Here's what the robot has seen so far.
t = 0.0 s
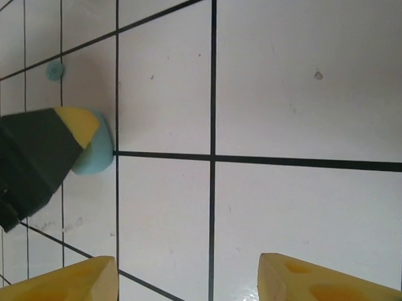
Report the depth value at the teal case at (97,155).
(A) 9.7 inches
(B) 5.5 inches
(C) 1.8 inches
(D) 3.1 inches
A
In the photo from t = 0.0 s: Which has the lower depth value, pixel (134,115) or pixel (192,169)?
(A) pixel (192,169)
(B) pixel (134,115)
A
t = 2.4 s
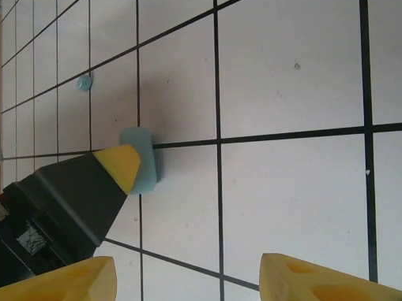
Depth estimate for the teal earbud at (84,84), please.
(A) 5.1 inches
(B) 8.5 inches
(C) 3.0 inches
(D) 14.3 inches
D
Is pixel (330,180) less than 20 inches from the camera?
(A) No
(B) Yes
B
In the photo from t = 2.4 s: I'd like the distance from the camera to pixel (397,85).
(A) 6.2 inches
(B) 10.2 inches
A
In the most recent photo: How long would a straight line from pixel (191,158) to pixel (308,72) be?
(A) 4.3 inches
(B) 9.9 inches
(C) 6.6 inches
A
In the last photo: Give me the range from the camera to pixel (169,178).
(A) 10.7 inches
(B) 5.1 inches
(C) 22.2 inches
A
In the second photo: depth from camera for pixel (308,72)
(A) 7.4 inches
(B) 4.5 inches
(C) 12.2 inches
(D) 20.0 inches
A
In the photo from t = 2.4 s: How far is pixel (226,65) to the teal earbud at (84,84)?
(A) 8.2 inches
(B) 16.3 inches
A
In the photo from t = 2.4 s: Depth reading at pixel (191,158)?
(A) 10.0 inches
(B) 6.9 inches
A
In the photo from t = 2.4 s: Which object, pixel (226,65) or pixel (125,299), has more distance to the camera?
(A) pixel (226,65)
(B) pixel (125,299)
B
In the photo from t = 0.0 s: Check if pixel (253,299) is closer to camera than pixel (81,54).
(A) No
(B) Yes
B
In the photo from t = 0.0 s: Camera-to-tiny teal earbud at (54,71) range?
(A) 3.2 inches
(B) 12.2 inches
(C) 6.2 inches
B
